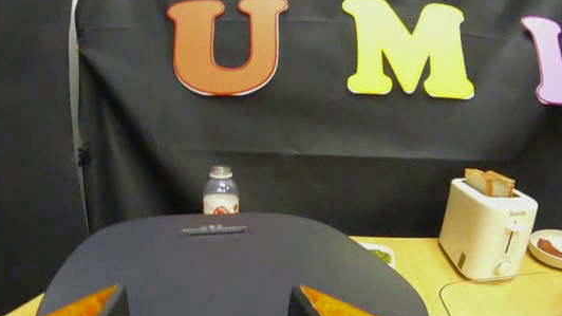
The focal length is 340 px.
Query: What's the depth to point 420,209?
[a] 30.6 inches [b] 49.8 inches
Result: a
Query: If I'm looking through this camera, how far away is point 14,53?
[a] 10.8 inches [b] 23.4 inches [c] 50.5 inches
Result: b
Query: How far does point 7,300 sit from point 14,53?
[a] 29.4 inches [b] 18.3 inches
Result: a
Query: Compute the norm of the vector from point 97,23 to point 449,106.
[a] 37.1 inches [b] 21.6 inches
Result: a
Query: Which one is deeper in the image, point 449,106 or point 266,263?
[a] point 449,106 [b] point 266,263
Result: a
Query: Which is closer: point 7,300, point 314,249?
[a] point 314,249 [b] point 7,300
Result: a
